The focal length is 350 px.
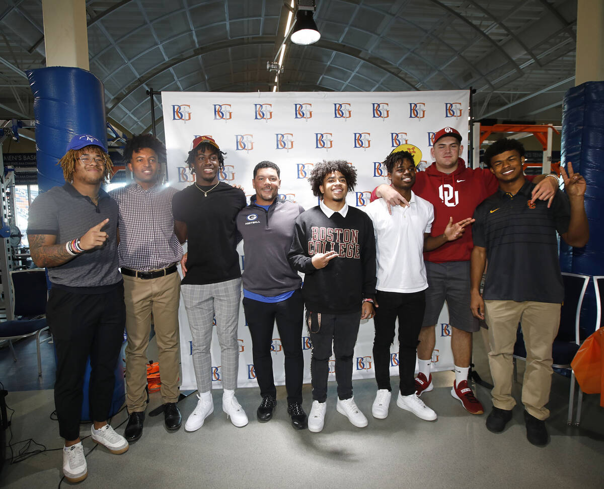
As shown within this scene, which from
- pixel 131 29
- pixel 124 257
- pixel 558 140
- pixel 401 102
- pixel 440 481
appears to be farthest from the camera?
pixel 558 140

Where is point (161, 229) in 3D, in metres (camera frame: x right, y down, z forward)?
(-0.95, -0.10, 2.34)

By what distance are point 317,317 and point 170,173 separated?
1740 millimetres

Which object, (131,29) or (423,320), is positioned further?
(131,29)

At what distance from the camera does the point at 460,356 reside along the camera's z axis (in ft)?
8.65

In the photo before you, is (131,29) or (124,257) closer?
(124,257)

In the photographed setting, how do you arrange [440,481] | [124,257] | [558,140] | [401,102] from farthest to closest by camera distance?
[558,140] > [401,102] > [124,257] > [440,481]

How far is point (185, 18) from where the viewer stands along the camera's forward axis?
24.2ft

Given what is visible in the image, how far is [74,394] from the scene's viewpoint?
2.00 m

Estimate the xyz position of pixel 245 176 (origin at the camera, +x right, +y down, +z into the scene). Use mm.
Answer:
(-489, -591, 2996)

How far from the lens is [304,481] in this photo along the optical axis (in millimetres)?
1910

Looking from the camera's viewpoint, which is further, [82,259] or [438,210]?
[438,210]

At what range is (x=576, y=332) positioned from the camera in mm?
2404

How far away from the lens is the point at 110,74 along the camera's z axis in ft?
26.5

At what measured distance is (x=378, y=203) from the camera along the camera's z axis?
2459 mm

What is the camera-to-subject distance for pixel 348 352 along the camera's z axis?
2352mm

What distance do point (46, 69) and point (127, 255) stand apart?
1467 mm

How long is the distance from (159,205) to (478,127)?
14.5 feet

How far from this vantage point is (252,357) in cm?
270

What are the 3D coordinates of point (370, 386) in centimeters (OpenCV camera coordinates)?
(60, 124, 304)

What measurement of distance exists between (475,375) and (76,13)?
14.5 feet

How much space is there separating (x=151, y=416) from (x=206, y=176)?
1.82 m

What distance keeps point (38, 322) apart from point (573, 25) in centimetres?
948
